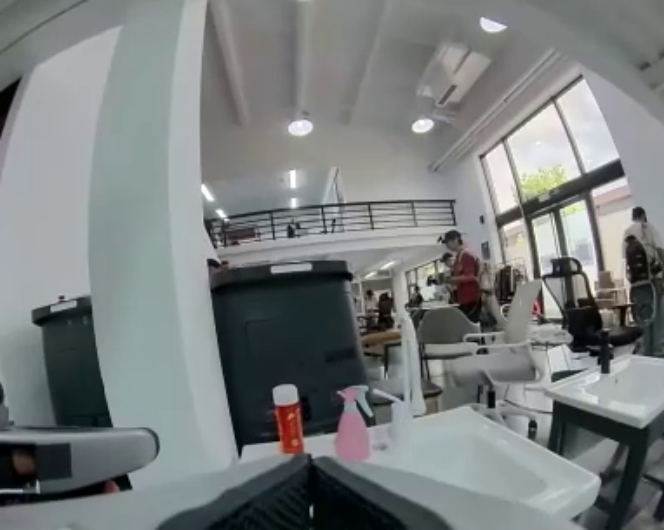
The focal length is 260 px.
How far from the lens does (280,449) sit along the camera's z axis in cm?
57.6

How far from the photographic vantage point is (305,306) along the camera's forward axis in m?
0.849

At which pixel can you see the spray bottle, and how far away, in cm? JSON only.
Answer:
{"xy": [351, 426], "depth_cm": 55.4}

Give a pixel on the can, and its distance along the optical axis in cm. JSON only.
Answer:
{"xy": [285, 419], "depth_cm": 52.8}

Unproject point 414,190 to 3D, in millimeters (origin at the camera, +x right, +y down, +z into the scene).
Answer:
(2140, -1981, 6893)

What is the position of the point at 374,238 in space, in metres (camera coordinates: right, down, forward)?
(1.027, -0.641, 6.468)

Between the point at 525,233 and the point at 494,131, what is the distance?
2.340m

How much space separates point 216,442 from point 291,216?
6215 millimetres

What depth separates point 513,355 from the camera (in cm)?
131.5

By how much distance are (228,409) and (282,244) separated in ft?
17.107

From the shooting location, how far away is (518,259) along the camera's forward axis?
5.454 meters

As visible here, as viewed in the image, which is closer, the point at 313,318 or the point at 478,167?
the point at 313,318

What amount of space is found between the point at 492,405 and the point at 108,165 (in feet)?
6.800

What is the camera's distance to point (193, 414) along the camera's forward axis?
16.86 inches

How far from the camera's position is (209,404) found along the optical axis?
0.512 metres

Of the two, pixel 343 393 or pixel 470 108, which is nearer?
pixel 343 393

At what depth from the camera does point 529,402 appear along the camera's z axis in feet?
6.193

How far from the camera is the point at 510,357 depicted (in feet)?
4.299

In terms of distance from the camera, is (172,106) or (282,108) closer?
(172,106)
